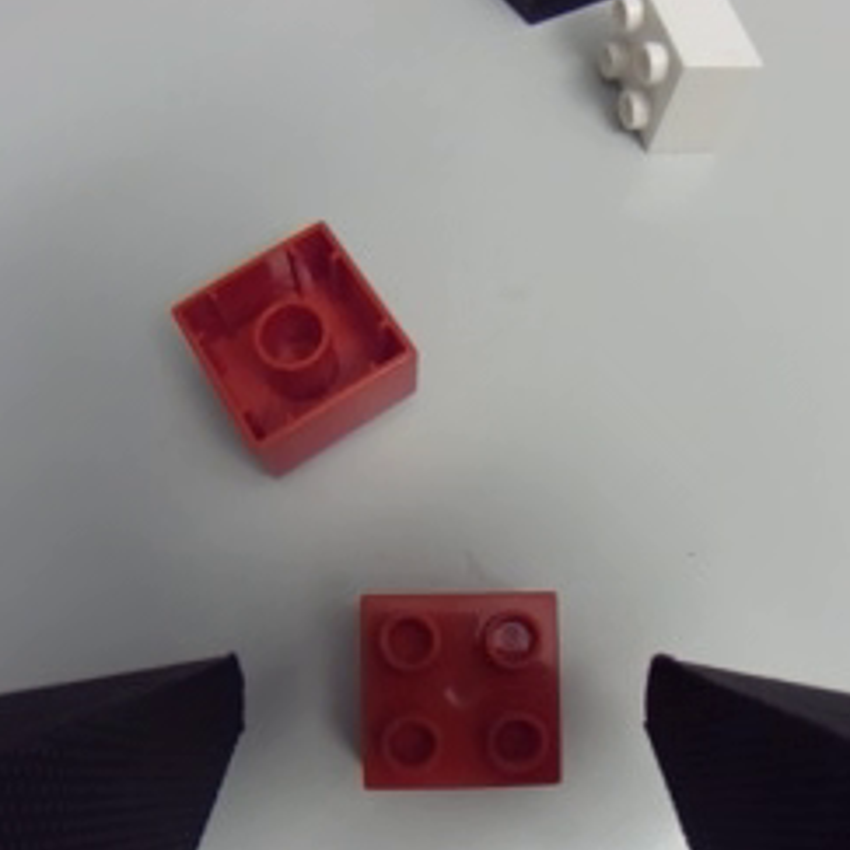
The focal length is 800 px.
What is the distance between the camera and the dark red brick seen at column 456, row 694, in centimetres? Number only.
12.1

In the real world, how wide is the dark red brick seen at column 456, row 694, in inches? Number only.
1.2

